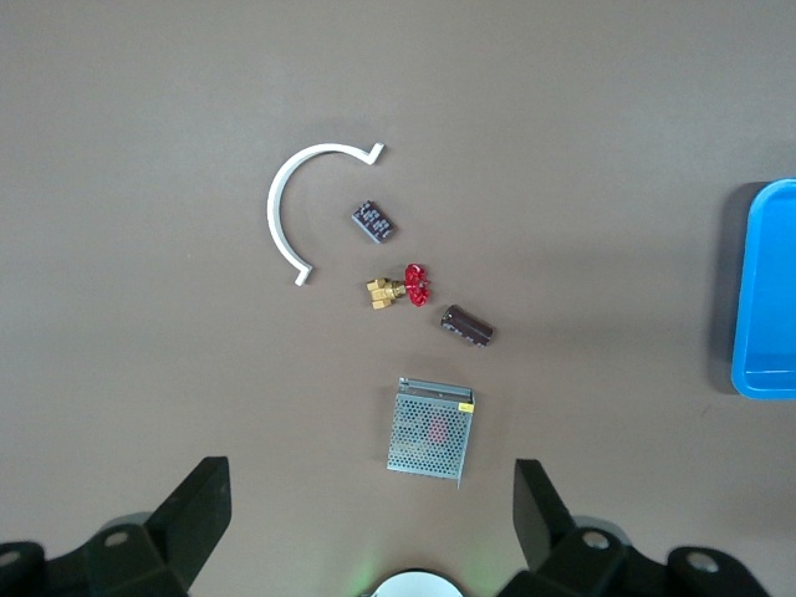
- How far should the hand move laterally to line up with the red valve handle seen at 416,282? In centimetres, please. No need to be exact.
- 3 cm right
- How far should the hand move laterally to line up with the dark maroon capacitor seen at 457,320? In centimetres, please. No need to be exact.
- 8 cm right
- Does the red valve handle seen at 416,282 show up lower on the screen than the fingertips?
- no
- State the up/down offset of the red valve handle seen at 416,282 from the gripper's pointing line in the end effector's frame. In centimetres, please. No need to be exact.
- 5 cm up
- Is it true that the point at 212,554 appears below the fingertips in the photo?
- yes
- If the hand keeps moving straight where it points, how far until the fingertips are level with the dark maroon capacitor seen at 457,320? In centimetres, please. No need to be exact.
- 44 cm
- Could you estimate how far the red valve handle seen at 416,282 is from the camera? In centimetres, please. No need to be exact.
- 57 cm
